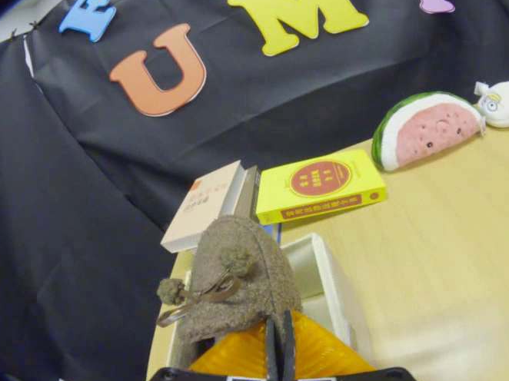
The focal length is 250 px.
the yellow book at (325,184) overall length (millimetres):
273
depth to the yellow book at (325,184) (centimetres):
52.4
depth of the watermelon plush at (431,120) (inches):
18.0
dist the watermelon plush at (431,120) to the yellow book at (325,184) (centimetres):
29.9
